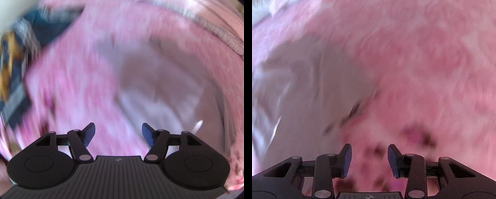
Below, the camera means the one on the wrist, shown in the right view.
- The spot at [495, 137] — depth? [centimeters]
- 17.7 cm
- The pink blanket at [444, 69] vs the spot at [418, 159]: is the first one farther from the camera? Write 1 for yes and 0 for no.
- 1
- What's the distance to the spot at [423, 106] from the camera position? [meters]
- 0.237 m
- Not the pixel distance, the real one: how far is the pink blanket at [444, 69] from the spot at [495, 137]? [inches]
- 5.7 in
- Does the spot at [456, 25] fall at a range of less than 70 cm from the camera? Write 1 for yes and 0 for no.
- 1
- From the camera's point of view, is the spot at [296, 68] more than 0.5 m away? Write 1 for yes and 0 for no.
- 0
